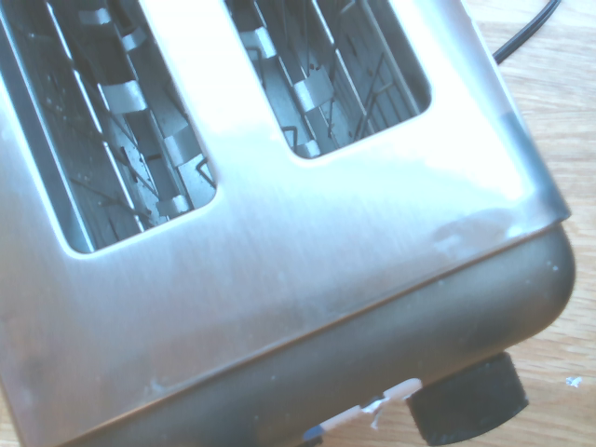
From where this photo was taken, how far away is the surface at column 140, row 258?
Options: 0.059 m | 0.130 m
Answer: 0.130 m
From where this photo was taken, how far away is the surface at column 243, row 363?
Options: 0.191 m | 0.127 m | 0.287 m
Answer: 0.127 m
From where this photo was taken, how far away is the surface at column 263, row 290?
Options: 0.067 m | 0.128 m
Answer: 0.128 m
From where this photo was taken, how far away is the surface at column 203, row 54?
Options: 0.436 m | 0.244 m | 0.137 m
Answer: 0.137 m
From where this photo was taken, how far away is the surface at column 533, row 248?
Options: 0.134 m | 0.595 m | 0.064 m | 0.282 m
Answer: 0.134 m
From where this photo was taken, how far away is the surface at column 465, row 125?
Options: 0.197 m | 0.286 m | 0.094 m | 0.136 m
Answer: 0.136 m
